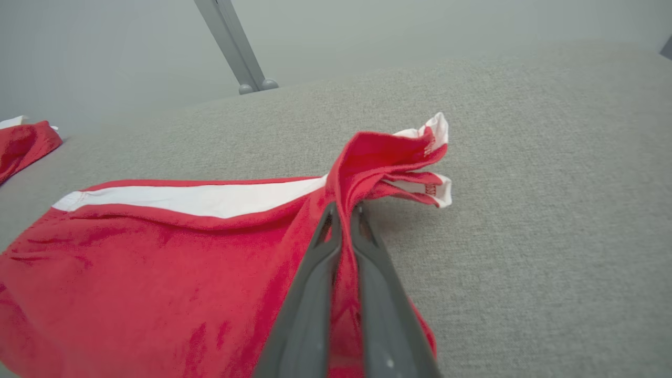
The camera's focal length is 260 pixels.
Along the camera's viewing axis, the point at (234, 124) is 30.4 centimeters out.
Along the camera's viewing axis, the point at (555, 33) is 52.4 centimeters out.
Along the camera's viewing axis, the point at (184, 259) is 17.6 centimeters out.
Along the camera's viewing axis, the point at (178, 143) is 30.1 centimeters out.
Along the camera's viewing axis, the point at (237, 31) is 56.6 centimeters out.
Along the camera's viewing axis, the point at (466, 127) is 22.1 centimeters out.
